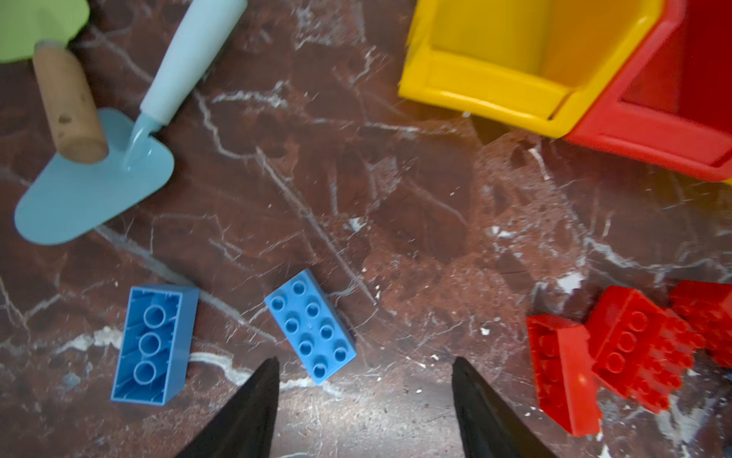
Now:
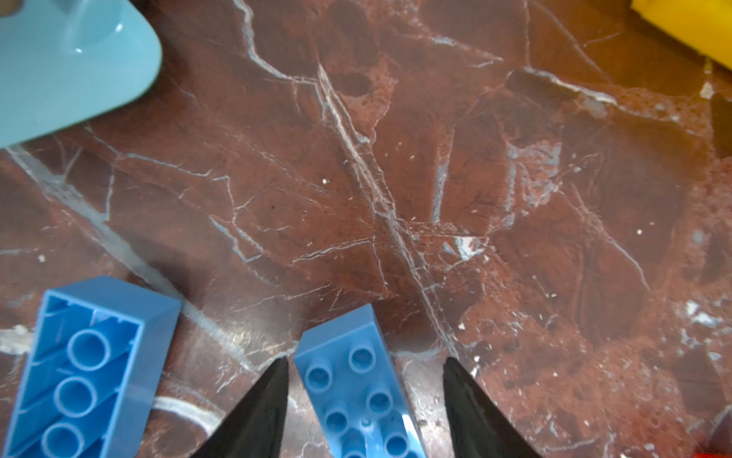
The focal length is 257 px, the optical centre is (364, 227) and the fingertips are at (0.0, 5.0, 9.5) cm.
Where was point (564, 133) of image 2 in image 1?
[395, 151]
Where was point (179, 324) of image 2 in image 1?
[199, 306]
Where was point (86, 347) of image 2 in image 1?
[153, 315]
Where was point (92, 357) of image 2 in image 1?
[157, 320]
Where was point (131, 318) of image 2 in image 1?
[175, 292]
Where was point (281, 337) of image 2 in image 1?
[260, 299]
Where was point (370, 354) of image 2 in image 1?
[302, 284]
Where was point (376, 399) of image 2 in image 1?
[310, 308]
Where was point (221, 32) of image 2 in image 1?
[202, 142]
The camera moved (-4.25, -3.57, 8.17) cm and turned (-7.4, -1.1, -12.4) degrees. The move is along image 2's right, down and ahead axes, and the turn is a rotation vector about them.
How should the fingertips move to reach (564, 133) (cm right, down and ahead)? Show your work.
In image 1: (395, 151)
Lens distortion: small
With the camera's turn undone = (395, 151) rotated by (7.4, 1.1, 12.4) degrees = (422, 123)
Disparity in x = 422 - 564 = -142 px
Pixels from centre = 422 - 364 = 58 px
Depth = (focal length × move right - pixels from centre × move ahead) / disparity = (257 × (-4.25) - 58 × 8.17) / (-142) = (-1092.25 - 473.86) / (-142) = -1566.11 / (-142) = 11.0 cm
Right of the camera ≈ 8.6 cm
Down from the camera ≈ -3.8 cm
Offset = (right, down, depth) - fingertips = (8.6, -3.8, 11.0) - (0.0, 5.0, 9.5) = (8.6, -8.8, 1.5) cm
If I closed now, would that point be between the fingertips? no
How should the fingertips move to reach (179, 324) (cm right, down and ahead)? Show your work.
In image 1: (199, 306)
Lens distortion: small
With the camera's turn undone = (199, 306) rotated by (7.4, 1.1, 12.4) degrees = (200, 235)
Disparity in y = 235 - 324 = -89 px
Pixels from centre = 235 - 227 = 8 px
Depth = (focal length × move down - pixels from centre × move ahead) / disparity = (257 × (-3.57) - 8 × 8.17) / (-89) = (-917.49 - 65.36) / (-89) = -982.85 / (-89) = 11.0 cm
Right of the camera ≈ -7.9 cm
Down from the camera ≈ 3.9 cm
Offset = (right, down, depth) - fingertips = (-7.9, 3.9, 11.0) - (0.0, 5.0, 9.5) = (-7.9, -1.1, 1.5) cm
If I closed now, would that point be between the fingertips? no
